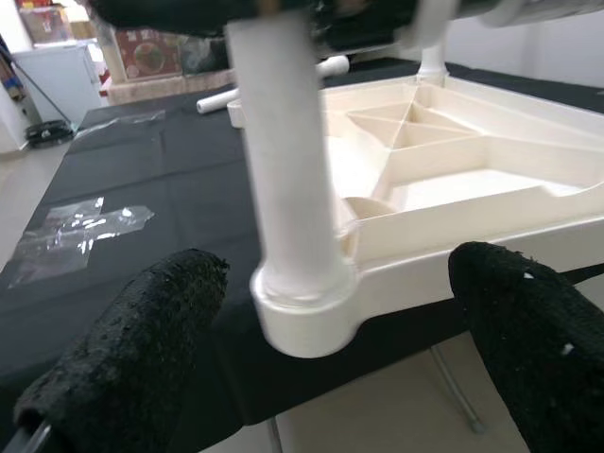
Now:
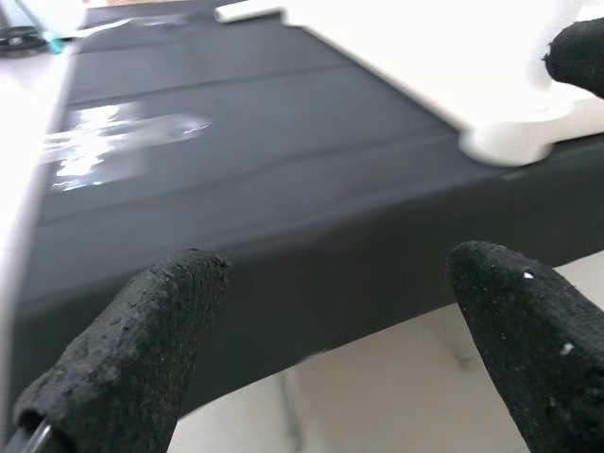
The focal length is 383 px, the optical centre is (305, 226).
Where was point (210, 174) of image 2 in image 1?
[147, 263]
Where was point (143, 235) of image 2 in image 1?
[73, 325]
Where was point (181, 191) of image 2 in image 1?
[117, 281]
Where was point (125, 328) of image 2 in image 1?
on the gripper
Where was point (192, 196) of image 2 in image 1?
[126, 285]
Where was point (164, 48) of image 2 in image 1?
[142, 144]
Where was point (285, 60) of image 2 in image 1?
[243, 147]
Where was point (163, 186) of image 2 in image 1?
[104, 277]
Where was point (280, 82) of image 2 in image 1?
[232, 170]
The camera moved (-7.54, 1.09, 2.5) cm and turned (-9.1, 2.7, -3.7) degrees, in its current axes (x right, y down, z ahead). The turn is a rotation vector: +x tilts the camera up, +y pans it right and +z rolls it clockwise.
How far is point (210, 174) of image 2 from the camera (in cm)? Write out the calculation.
Same point in image 1: (147, 263)
Lens distortion: small
With the camera's turn undone = (147, 263) rotated by (9.1, -2.7, 3.7) degrees = (125, 191)
Parallax in x = 125 - 210 = -85 px
Pixels from centre = 125 - 305 = -180 px
Depth = (focal length * move right - pixels from centre * move ahead) / parallax = (383 * (-7.54) - (-180) * 2.5) / (-85) = (-2887.82 - (-450)) / (-85) = -2437.82 / (-85) = 28.7 cm
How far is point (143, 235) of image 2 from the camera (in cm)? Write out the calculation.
Same point in image 1: (73, 325)
Lens distortion: small
With the camera's turn undone = (73, 325) rotated by (9.1, -2.7, 3.7) degrees = (50, 249)
Parallax in x = 50 - 143 = -93 px
Pixels from centre = 50 - 305 = -255 px
Depth = (focal length * move right - pixels from centre * move ahead) / parallax = (383 * (-7.54) - (-255) * 2.5) / (-93) = (-2887.82 - (-637.5)) / (-93) = -2250.32 / (-93) = 24.2 cm
